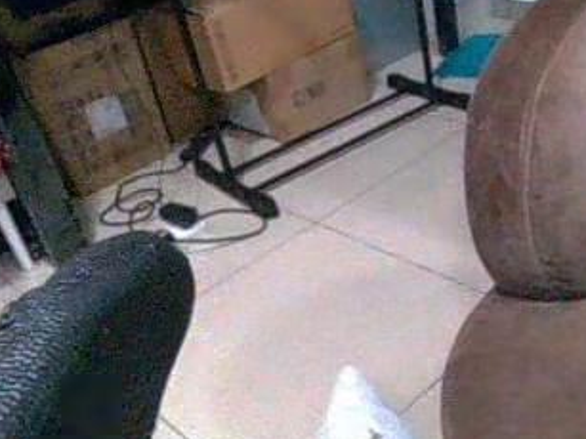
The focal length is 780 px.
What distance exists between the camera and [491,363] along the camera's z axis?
0.72 metres

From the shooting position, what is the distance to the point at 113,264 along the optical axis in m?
0.09

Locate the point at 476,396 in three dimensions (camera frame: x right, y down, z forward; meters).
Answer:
(0.167, 0.161, 0.696)

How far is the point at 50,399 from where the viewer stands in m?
0.07

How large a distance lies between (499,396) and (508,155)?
0.729 feet

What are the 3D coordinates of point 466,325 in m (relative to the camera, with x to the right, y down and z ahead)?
(0.182, 0.111, 0.800)

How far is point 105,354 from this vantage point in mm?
74

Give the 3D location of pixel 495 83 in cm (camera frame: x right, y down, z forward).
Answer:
(19.7, -13.3, 74.2)

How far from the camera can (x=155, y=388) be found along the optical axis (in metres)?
0.09

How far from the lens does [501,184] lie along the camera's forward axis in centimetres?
72.5

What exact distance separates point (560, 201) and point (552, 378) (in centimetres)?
16.7

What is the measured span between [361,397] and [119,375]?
67.5 centimetres

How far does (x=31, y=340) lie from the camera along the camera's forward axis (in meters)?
0.07

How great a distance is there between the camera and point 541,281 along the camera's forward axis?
29.74 inches

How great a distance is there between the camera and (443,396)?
0.74 metres
